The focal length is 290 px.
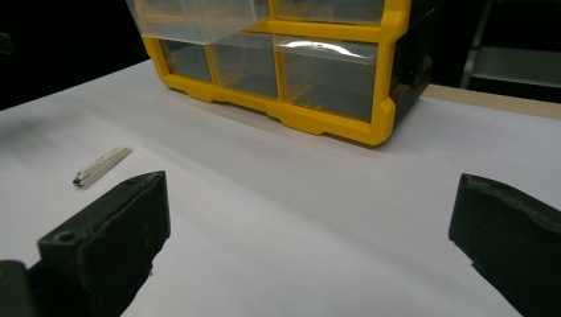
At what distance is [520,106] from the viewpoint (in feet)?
1.111

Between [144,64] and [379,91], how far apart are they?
567mm

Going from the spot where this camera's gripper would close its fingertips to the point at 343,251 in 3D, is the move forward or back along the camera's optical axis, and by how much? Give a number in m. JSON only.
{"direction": "forward", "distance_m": 0.096}

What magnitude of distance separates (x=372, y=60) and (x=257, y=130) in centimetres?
16.2

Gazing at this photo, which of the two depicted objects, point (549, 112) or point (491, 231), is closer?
point (491, 231)

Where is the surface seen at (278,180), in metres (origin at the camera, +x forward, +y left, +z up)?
(0.279, 0.001, -0.021)

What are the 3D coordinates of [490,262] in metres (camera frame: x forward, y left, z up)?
(0.076, -0.056, -0.028)

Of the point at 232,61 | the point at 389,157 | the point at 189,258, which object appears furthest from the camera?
the point at 232,61

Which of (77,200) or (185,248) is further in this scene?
(77,200)

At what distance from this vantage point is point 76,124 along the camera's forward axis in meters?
0.428

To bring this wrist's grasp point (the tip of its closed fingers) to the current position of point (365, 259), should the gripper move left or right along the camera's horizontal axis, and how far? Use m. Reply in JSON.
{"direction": "right", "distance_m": 0.051}

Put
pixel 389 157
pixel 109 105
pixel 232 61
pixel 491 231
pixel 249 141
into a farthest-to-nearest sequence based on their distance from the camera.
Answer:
pixel 109 105
pixel 232 61
pixel 249 141
pixel 389 157
pixel 491 231

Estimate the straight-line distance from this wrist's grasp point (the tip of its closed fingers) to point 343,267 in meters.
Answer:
0.116

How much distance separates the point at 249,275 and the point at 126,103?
0.395 m

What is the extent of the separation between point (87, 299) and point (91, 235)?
0.040 ft

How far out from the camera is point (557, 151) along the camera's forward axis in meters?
0.267

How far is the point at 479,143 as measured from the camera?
290 millimetres

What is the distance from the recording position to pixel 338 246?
213 mm

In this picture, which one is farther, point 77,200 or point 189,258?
point 77,200

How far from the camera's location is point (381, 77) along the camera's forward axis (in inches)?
10.12

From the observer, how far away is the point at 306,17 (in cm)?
28.1

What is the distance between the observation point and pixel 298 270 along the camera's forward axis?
0.659 ft

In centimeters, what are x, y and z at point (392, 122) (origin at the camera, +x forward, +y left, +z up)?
(28.3, -11.1, 3.6)

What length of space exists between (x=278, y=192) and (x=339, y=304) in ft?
0.370

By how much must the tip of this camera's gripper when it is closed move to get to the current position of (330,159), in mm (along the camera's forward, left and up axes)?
(184, -43, 6)

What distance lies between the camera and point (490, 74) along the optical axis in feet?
4.428

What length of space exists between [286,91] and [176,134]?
0.501 feet
